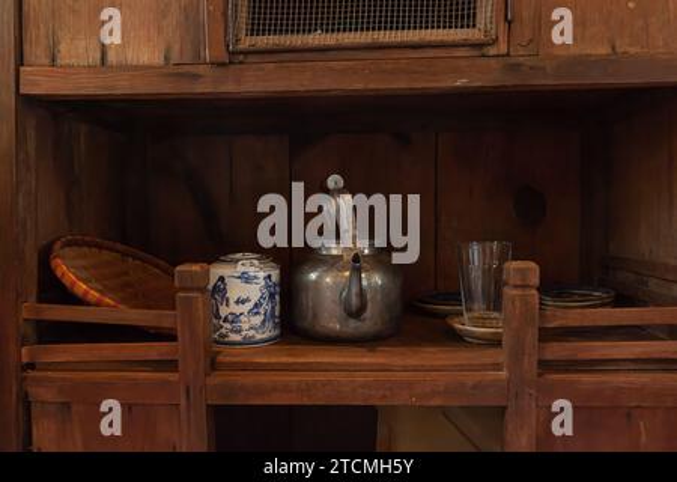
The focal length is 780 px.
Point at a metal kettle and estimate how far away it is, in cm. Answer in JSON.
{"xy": [348, 294], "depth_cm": 121.1}
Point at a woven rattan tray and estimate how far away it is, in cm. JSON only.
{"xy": [113, 274], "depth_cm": 136.1}
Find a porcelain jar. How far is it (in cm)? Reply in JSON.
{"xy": [245, 300], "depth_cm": 124.1}
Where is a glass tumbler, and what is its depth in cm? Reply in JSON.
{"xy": [483, 282], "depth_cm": 131.1}
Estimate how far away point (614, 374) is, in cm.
116.3
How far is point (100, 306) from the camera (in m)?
1.208
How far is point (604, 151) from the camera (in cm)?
153.1
